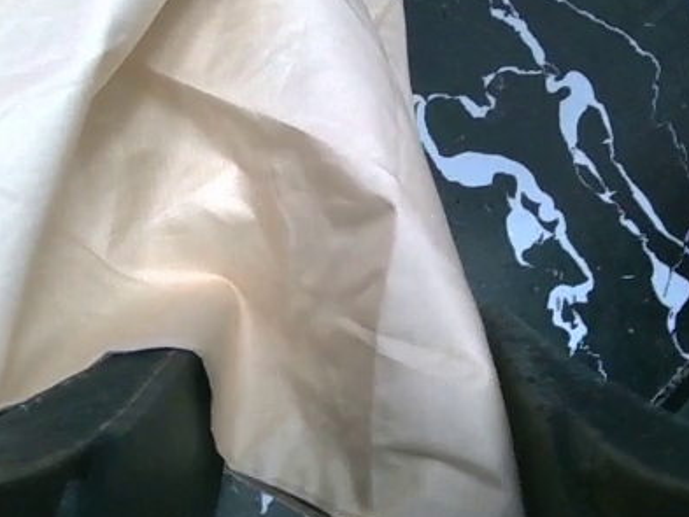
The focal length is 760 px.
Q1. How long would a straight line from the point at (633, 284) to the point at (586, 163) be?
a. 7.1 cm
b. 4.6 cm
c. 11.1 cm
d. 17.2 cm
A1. b

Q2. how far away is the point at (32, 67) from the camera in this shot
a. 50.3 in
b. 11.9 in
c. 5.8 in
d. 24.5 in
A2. c

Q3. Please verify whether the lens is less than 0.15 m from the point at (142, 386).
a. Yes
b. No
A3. a

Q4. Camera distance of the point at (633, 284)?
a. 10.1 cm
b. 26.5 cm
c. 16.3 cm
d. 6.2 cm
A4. b

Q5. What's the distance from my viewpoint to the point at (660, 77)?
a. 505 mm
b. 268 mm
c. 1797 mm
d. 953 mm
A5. b

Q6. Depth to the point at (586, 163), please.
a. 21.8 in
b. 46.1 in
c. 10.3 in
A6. c

